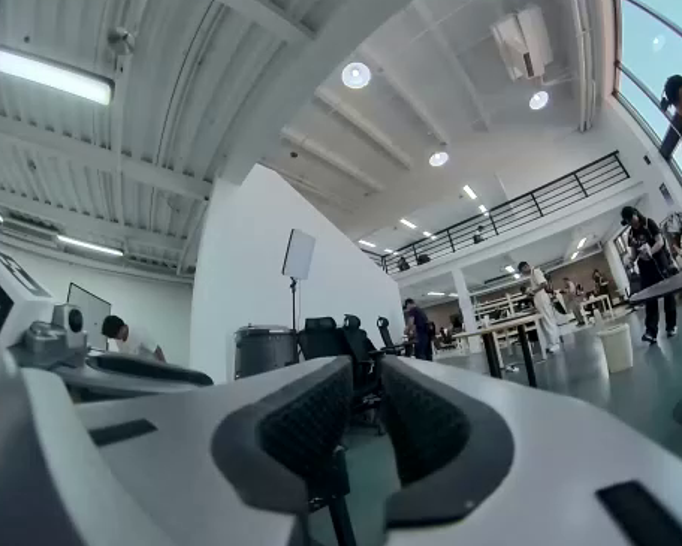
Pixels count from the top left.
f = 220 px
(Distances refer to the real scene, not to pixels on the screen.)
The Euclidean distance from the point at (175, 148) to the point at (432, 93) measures 562 centimeters.
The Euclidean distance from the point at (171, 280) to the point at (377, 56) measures 638 centimeters.
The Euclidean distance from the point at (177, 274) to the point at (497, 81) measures 848 centimeters.
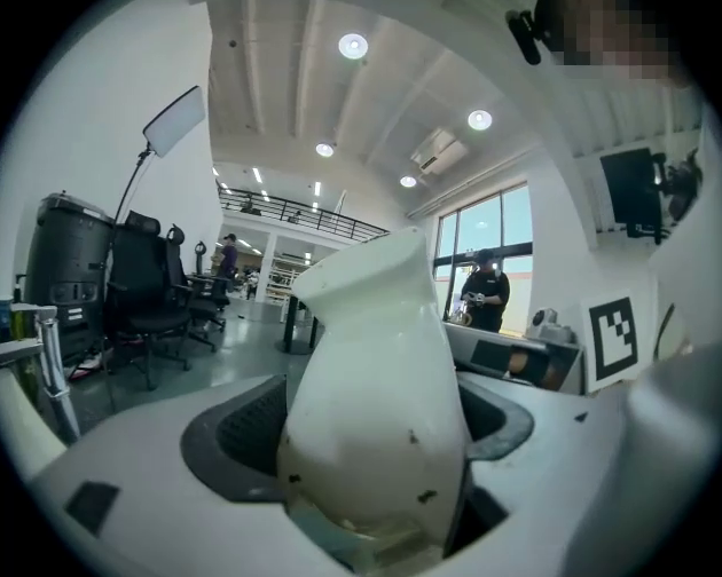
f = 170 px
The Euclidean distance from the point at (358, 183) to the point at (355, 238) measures 223 centimeters.
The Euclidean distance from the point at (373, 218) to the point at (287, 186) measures 426 centimeters.
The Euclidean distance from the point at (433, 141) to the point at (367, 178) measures 314 centimeters.
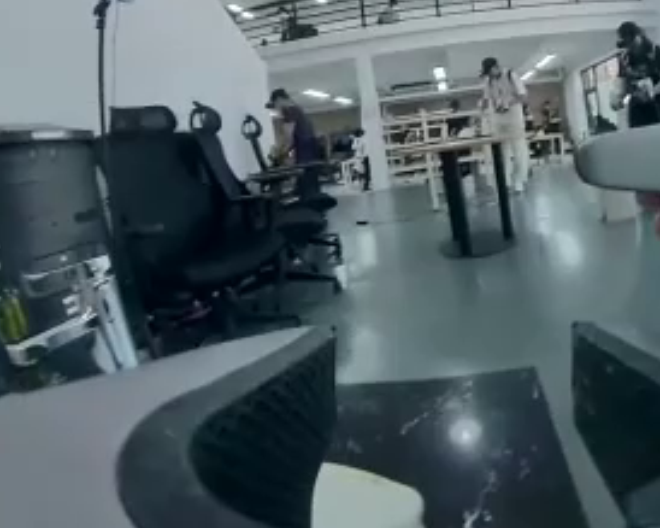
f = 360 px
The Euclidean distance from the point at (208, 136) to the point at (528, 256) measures 199 centimeters.
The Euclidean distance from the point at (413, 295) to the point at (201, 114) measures 149 centimeters.
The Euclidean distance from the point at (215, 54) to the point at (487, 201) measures 322 centimeters.
